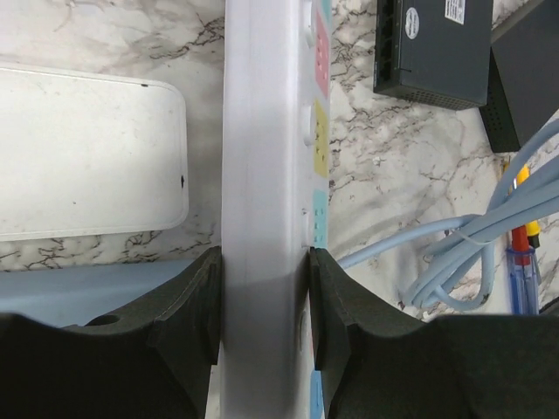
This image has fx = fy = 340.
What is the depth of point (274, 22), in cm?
11.7
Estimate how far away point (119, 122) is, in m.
0.15
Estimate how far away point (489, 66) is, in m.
0.28
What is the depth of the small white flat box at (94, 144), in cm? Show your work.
Actual size ≈ 6.8 cm
Endpoints: (94, 75), (94, 234)
Apparent size = 234 − 75 = 159 px
Distance = focal length × actual size / apparent size = 340 × 6.8 / 159 = 14.5 cm
